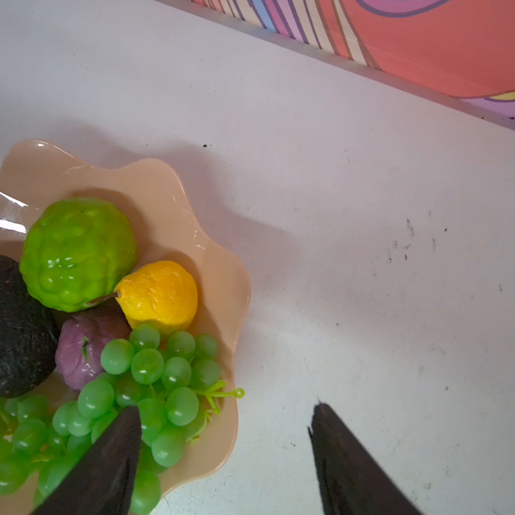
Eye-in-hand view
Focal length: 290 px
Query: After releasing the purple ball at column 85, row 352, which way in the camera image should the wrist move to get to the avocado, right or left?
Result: left
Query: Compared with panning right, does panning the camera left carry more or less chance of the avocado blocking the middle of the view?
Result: more
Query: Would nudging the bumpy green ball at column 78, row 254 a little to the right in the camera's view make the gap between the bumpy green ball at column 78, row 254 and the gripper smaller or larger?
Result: smaller
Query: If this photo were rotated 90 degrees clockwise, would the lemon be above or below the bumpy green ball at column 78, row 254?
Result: below
